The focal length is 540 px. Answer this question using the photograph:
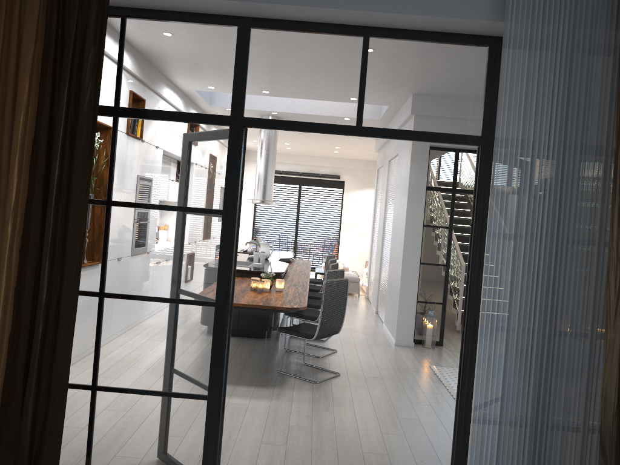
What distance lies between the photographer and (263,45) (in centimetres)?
298

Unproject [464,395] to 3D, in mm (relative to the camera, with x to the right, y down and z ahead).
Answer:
(854, 976, 2965)

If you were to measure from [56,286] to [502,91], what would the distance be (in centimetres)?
244

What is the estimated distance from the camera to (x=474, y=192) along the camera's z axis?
2.98m

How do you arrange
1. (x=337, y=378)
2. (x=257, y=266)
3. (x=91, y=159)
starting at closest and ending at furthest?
(x=91, y=159), (x=337, y=378), (x=257, y=266)

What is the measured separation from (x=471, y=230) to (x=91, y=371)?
7.42 feet

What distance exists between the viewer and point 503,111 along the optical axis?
273cm

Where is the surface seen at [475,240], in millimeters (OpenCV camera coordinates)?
(913, 119, 2960)

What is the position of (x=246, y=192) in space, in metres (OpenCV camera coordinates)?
(-1.83, -0.76, 15.55)

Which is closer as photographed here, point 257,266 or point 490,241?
point 490,241

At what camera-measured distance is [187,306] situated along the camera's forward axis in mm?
2990

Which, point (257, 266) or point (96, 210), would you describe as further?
point (257, 266)

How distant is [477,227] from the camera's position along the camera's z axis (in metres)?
2.96

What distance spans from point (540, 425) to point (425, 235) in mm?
4697

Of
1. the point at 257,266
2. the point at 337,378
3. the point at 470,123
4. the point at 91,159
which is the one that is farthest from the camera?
the point at 257,266

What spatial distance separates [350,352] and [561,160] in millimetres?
4395

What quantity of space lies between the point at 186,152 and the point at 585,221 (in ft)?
7.00

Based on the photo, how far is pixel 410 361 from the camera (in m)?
6.40

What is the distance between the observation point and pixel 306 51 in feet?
9.76

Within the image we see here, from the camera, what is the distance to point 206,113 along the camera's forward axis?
298cm

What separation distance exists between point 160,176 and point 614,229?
2345 millimetres

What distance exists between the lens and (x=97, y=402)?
3.00 m
